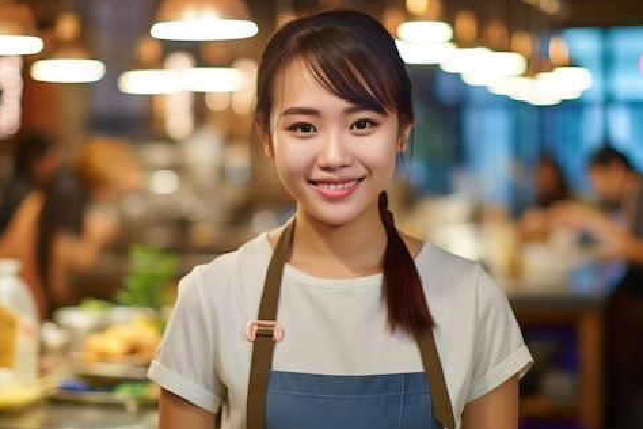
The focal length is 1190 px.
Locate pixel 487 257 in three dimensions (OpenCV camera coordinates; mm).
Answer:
(1083, 279, 7782)

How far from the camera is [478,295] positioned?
231 cm

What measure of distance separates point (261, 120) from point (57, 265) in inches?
198

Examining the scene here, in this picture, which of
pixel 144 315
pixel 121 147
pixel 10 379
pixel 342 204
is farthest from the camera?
pixel 121 147

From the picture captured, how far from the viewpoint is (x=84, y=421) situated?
3427 mm

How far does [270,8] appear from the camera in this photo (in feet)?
42.3

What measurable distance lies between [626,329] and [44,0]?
4.46m

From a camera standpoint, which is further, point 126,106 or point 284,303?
point 126,106

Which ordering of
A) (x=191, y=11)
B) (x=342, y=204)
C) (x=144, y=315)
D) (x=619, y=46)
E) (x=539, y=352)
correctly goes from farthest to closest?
(x=619, y=46), (x=539, y=352), (x=144, y=315), (x=191, y=11), (x=342, y=204)

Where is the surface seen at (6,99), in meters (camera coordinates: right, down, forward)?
(-2.45, -0.89, 9.19)

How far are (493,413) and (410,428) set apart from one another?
0.57 feet

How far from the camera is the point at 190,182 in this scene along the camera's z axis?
37.7 ft

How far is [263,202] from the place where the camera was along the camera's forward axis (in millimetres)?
12232

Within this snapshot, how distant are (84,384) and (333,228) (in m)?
1.65

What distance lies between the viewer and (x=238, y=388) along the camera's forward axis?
2.25m

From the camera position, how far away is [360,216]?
91.4 inches

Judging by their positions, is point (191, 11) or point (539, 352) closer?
point (191, 11)

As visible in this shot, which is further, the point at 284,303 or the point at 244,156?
the point at 244,156

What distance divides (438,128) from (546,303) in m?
10.2

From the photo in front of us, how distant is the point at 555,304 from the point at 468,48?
1515mm

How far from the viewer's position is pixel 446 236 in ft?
28.7

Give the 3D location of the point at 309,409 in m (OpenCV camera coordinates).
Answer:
(-0.02, 0.36, 2.22)

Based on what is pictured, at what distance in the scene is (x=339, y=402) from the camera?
222cm
